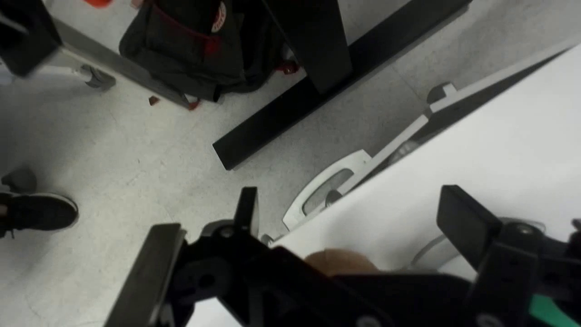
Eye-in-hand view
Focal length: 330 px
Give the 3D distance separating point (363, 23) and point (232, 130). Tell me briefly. ~38.5 centimeters
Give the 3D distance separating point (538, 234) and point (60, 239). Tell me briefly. ~109.9 centimeters
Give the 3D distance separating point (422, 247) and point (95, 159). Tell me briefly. ~92.6 centimeters
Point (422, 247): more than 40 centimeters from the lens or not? Nope.
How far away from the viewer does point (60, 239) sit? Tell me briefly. I'd estimate 92.2 centimeters.
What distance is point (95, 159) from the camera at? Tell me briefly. Somewhere near 91.4 centimeters.
